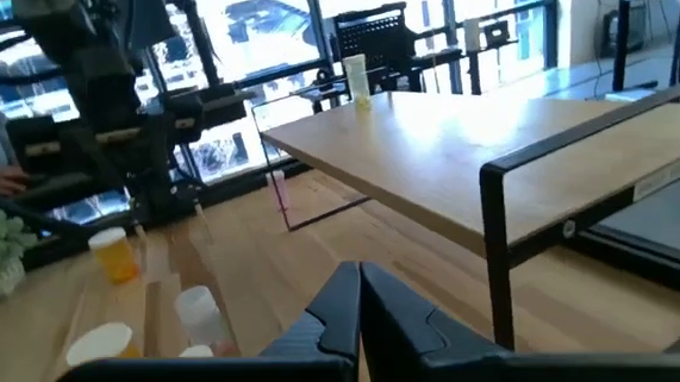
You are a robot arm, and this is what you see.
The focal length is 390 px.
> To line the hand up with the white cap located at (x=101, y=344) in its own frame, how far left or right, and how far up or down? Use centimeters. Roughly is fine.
left 18 cm, down 15 cm
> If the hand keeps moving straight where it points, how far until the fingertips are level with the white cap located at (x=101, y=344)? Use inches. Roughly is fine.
6 in
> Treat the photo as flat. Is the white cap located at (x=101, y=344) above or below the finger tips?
below
